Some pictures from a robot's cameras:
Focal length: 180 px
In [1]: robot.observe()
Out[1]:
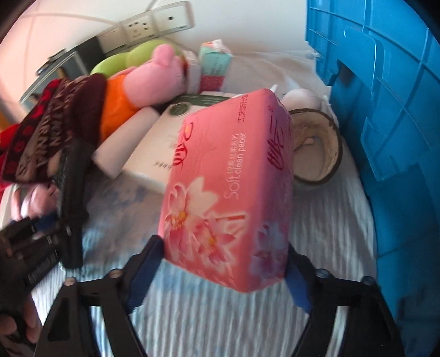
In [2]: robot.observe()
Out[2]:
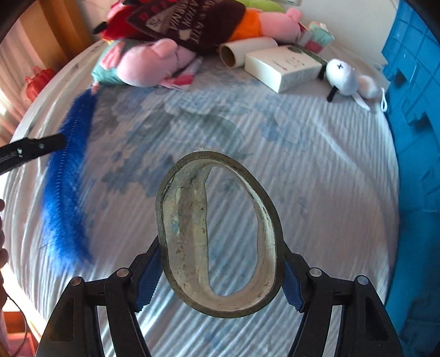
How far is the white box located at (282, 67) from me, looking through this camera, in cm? 19.7 centimetres
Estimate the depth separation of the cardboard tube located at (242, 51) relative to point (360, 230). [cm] 8.0 centimetres
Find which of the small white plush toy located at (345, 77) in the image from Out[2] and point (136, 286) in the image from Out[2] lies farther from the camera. The small white plush toy located at (345, 77) in the image from Out[2]
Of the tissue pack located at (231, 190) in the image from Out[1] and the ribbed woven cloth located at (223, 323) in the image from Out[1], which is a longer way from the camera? The ribbed woven cloth
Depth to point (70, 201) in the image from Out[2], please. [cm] 16.0 centimetres
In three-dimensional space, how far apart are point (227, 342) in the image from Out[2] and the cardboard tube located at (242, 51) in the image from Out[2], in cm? 35.9 centimetres
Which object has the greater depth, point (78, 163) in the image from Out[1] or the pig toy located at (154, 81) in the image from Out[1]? The pig toy located at (154, 81) in the image from Out[1]
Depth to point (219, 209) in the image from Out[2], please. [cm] 15.3 centimetres
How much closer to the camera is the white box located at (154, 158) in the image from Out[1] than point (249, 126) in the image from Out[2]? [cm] 2.6 centimetres
